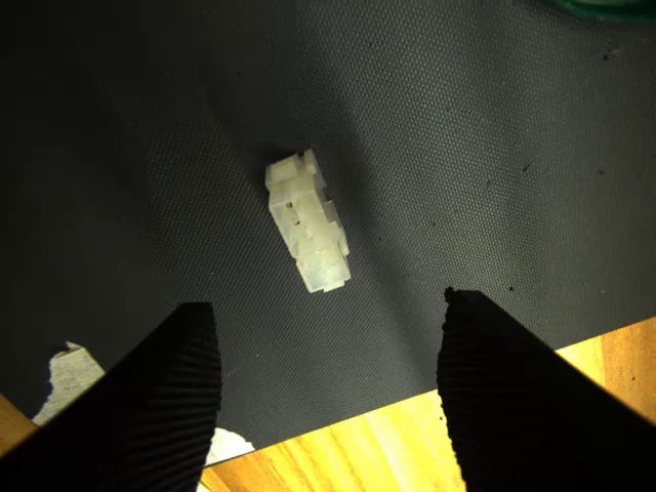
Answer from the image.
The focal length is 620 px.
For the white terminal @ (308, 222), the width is 1.6 centimetres.
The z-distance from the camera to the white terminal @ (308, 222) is 15.7 centimetres.
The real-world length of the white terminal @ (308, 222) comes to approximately 3.7 centimetres.
